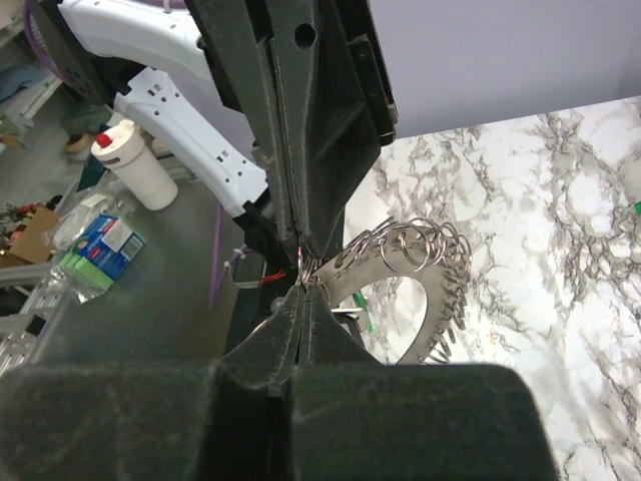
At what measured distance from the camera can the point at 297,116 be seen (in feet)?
0.464

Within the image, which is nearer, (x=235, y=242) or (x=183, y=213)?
(x=235, y=242)

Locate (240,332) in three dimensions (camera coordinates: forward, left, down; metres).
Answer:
(0.569, 0.119, 0.129)

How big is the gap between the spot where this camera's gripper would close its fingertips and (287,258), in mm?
438

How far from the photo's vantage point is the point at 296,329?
10.0 cm

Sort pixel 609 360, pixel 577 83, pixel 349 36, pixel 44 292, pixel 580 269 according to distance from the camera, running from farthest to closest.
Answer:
1. pixel 44 292
2. pixel 577 83
3. pixel 580 269
4. pixel 609 360
5. pixel 349 36

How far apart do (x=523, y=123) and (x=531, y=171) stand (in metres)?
0.117

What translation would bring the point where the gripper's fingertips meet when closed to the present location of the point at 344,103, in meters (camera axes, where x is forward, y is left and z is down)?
(0.026, -0.015, -0.082)

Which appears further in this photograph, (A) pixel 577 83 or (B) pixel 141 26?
(A) pixel 577 83

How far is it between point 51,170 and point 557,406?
2.957m

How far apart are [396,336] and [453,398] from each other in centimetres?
48.7

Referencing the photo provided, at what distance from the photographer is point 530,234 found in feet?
1.744

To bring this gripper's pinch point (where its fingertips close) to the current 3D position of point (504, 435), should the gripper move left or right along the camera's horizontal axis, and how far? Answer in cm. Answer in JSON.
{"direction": "right", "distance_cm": 2.0}

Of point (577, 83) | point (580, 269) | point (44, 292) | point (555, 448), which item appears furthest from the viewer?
point (44, 292)

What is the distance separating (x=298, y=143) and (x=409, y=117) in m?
0.641

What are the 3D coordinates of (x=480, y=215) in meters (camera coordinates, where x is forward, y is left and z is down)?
(0.574, -0.230, -0.039)

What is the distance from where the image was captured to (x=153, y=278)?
0.691 metres

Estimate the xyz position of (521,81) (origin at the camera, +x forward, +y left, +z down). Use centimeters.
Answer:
(65.7, -33.4, -27.1)

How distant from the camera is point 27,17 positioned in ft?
1.219

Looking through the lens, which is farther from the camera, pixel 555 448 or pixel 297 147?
pixel 555 448

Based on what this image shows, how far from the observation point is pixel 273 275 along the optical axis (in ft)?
1.991

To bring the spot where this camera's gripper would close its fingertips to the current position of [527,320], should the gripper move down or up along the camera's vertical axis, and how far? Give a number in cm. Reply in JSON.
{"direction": "down", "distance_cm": 7.2}

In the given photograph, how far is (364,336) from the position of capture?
0.510 m

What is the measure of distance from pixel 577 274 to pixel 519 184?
16.6 centimetres

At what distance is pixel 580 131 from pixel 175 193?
74.7cm

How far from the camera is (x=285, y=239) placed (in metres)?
0.138

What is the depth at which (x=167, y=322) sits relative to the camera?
2.034 feet
